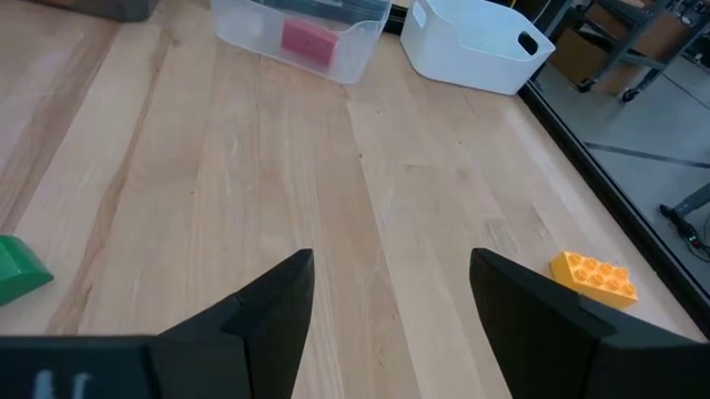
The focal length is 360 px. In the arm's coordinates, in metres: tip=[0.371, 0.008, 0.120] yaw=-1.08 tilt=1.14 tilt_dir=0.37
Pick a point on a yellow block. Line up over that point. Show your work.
Yellow block: pixel (594, 276)
Spot straight below the gripper: (323, 384)
Error right in the image ≈ 0.212 m
Error up in the image ≈ 0.092 m
Image right, in the arm's axes = (cos(yaw), sin(yaw)) = (cos(-1.08), sin(-1.08)) = (0.471, -0.882)
Image up, in the arm's axes = (-sin(yaw), cos(yaw)) = (0.882, 0.471)
Move = error right × image right + error up × image up = 0.212 × (0.471, -0.882) + 0.092 × (0.882, 0.471) = (0.181, -0.144) m
Target = tip + move = (0.371, 0.008) + (0.181, -0.144) = (0.552, -0.136) m
Distance to move = √(0.181² + (-0.144)²) = 0.231 m
Lined up before the move (within 0.02 m)? 0.231 ≥ 0.02, so no
